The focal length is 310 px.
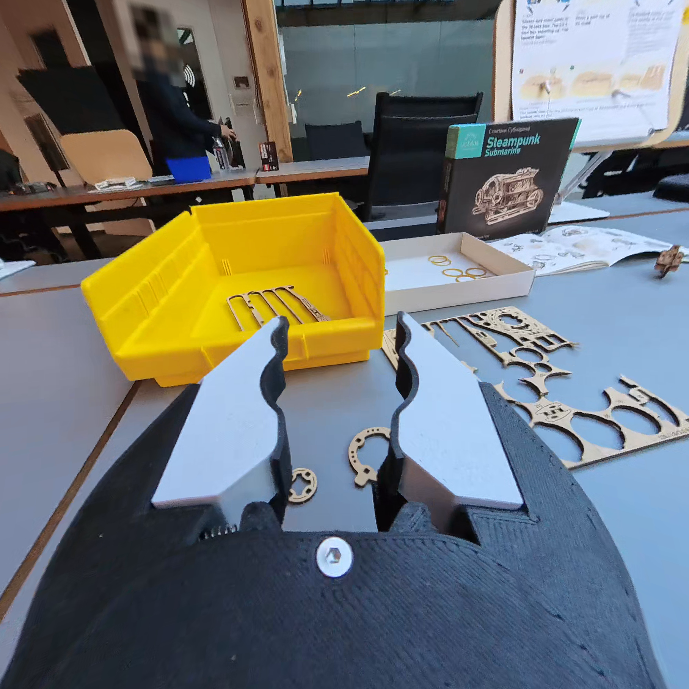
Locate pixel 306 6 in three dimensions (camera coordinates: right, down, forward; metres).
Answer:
(-0.411, -3.695, 3.352)

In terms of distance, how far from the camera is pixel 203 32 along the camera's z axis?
10.870 ft

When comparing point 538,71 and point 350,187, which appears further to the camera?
point 350,187

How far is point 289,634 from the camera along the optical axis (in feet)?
0.14

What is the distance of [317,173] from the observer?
62.69 inches

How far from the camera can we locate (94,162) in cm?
157.8

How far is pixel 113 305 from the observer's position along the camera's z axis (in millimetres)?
230

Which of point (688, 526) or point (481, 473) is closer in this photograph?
point (481, 473)

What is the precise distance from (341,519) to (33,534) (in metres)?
0.18

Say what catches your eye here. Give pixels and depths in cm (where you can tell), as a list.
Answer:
- flat notched ring [367, 452]
- grey table [50, 375]: 30.4 cm
- small flat disc [302, 485]: 18.7 cm

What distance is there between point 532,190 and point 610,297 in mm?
251

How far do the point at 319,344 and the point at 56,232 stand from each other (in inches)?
219.57

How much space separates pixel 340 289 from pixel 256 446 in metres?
0.35

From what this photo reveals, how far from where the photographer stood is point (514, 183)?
49.2cm

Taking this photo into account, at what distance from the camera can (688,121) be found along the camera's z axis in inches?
107.30

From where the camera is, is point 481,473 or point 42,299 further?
point 42,299

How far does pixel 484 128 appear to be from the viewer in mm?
440

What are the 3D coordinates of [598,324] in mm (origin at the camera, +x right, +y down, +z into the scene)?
(257, -20, 310)
